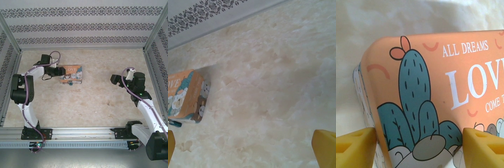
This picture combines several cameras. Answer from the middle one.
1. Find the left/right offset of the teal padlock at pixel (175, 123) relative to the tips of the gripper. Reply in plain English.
The arm's lateral step to align the jaws with the teal padlock at pixel (175, 123) is 18.6 centimeters left.
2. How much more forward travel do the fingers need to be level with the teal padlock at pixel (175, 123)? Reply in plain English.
The fingertips would draw level with the teal padlock at pixel (175, 123) after a forward move of 23.2 centimeters.
